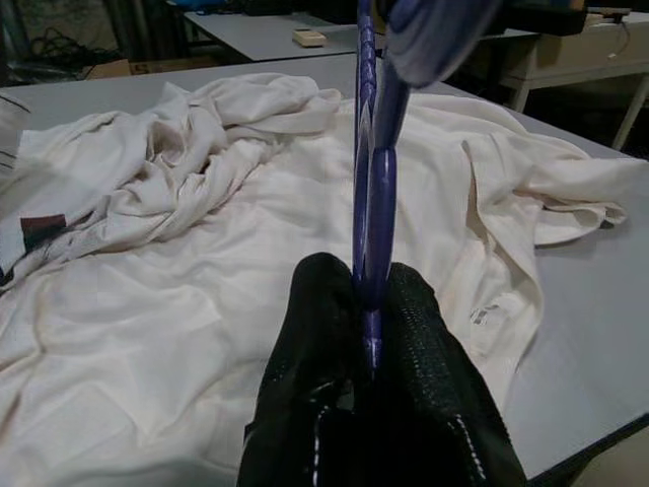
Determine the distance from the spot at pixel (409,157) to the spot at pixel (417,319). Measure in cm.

24

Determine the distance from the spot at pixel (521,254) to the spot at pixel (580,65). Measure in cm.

106

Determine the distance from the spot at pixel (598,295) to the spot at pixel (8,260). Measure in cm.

34

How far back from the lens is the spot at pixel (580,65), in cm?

104

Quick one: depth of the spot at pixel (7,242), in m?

0.22

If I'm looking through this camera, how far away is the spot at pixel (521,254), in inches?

10

